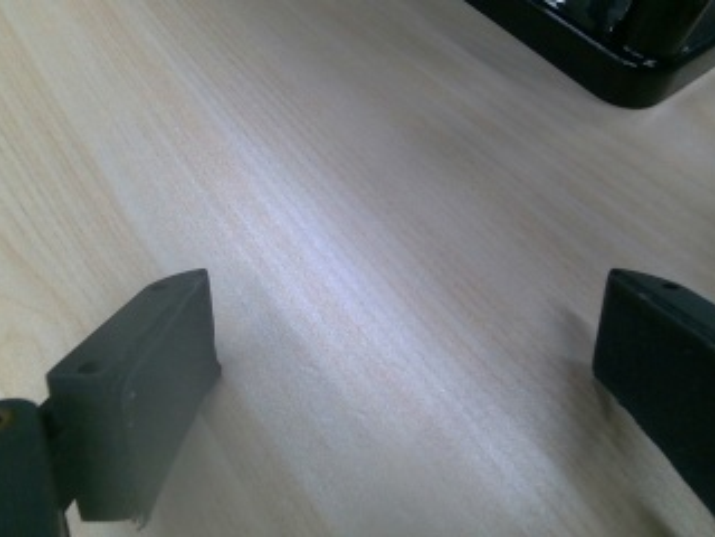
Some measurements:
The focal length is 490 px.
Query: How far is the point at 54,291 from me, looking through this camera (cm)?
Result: 11.2 cm
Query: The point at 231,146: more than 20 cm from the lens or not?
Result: No
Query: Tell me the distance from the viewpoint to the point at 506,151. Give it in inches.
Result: 5.1 in
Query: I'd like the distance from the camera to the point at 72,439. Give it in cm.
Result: 5.8 cm
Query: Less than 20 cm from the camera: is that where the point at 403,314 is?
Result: Yes
